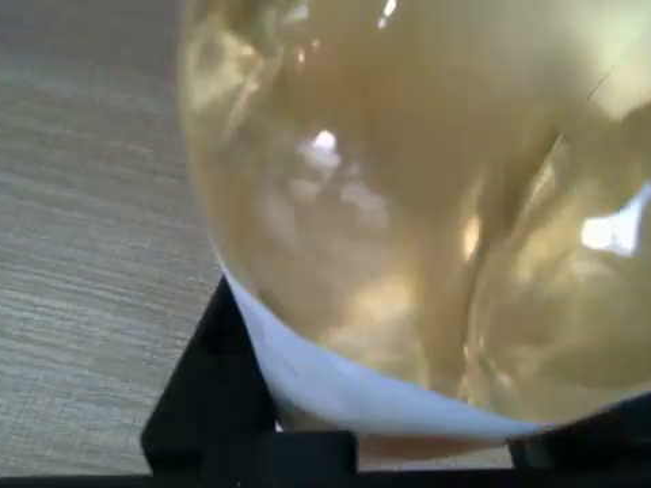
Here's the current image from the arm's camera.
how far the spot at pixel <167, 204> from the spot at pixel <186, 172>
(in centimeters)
1.7 centimeters.
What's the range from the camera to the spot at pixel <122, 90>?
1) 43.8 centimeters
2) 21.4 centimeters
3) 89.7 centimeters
2)
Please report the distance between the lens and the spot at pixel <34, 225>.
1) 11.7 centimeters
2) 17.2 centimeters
2)
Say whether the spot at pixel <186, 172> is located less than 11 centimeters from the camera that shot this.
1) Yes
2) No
2)
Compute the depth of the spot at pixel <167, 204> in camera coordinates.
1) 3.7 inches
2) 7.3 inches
2)
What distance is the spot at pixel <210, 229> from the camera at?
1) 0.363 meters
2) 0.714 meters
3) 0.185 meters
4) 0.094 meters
3)
